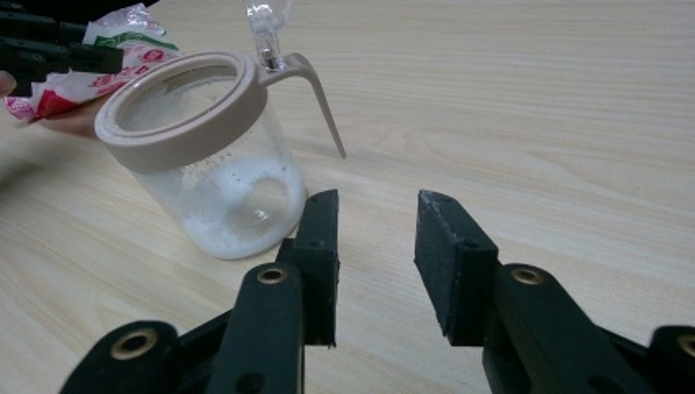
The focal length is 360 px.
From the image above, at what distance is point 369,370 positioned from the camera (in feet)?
0.516

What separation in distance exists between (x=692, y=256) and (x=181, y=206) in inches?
9.45

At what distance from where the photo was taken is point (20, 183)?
12.62 inches

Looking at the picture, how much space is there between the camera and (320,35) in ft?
1.318

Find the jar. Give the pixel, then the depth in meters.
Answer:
(213, 155), 0.155 meters

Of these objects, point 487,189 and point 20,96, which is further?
point 20,96

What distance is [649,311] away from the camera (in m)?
0.151

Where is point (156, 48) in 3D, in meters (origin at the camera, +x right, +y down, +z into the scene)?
(-0.194, -0.151, 0.360)

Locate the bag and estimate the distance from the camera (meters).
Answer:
[148,56], 0.365 meters

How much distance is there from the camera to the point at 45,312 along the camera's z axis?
0.215 m

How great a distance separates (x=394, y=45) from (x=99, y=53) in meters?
0.265

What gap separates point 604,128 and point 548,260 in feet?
0.362

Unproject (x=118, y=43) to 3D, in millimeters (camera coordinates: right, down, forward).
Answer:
(-208, -140, 323)

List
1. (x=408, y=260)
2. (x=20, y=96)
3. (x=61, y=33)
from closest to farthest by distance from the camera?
1. (x=408, y=260)
2. (x=20, y=96)
3. (x=61, y=33)

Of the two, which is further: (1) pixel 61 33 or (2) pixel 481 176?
(1) pixel 61 33

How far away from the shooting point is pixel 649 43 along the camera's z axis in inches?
10.79

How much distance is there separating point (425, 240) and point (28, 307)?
0.258 m

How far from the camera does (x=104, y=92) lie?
1.317 feet

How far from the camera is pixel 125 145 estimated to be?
5.72 inches
